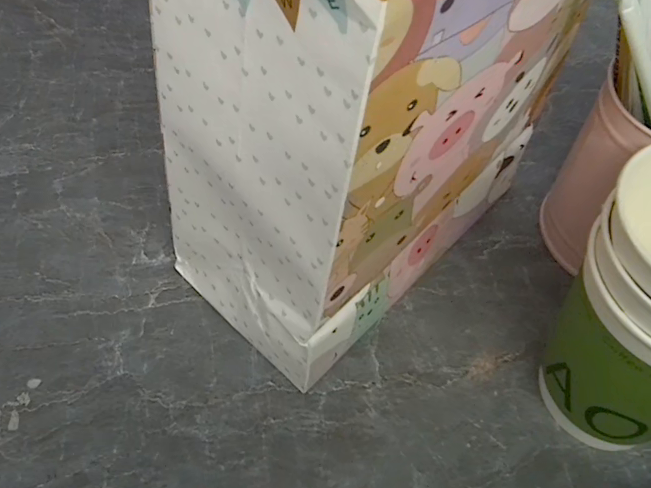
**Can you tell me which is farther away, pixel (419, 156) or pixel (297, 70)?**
Pixel (419, 156).

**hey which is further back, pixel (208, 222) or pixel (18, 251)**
Pixel (18, 251).

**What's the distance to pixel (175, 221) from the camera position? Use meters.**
0.377 metres.

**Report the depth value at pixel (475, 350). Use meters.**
0.413 metres.

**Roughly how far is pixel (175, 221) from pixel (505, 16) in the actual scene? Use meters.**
0.211 metres.

